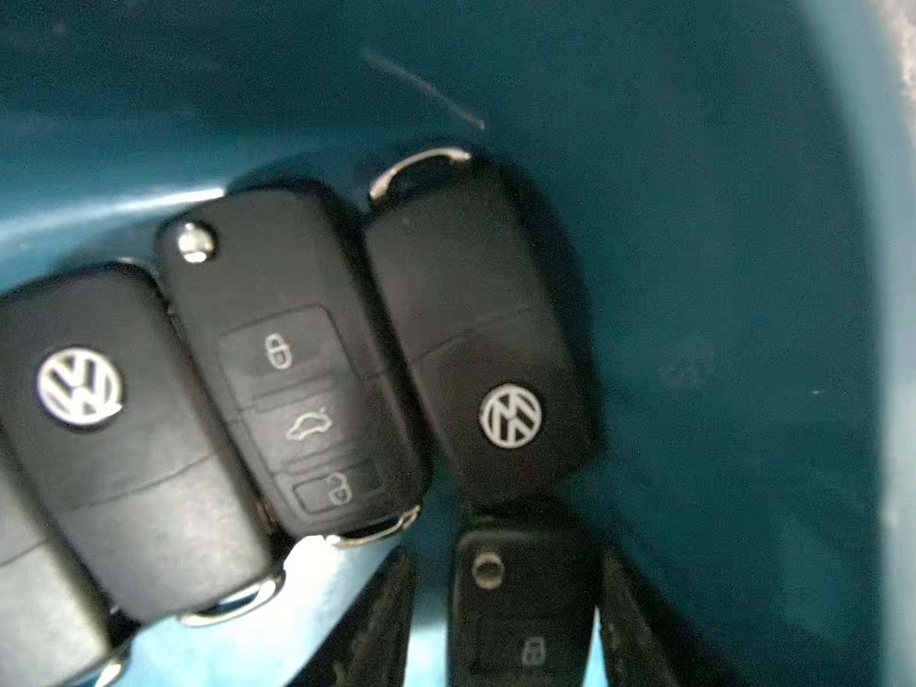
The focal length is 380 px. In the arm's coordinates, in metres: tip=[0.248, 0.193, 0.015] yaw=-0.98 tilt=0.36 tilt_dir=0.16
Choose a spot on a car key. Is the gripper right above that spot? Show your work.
Car key: at (525, 624)
Going straight down, the gripper lands at: (512, 563)
Error right in the picture ≈ 0.002 m
Error up in the picture ≈ -0.006 m
Picture right, in the arm's axes = (cos(yaw), sin(yaw)) = (cos(-0.98), sin(-0.98)) = (0.557, -0.830)
Picture up, in the arm's axes = (-sin(yaw), cos(yaw)) = (0.830, 0.557)
Move = error right × picture right + error up × picture up = 0.002 × (0.557, -0.830) + (-0.006) × (0.830, 0.557) = (-0.004, -0.005) m
Goal = tip + move = (0.248, 0.193) + (-0.004, -0.005) = (0.244, 0.188) m
Length of the move = √((-0.004)² + (-0.005)²) = 0.006 m
Lined up (within 0.02 m)? 0.006 < 0.02, so yes
